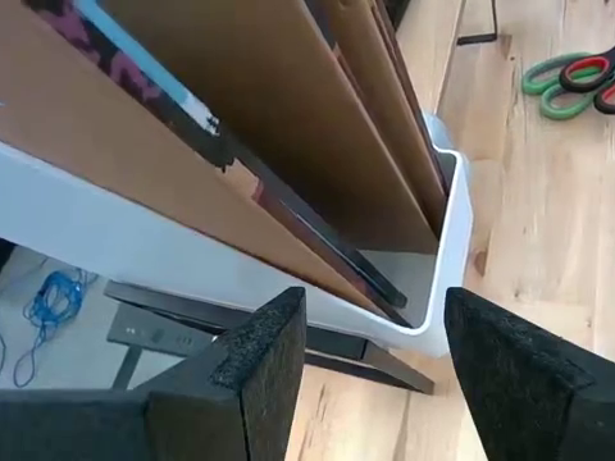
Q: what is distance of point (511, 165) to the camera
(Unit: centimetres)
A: 39.3
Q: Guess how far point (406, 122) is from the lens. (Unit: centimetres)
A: 14.3
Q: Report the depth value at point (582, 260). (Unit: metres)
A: 0.329
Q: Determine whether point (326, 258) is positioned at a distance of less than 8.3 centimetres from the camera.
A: Nope
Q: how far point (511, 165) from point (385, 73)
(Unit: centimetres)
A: 32.5
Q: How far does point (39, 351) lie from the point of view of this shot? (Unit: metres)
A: 1.714
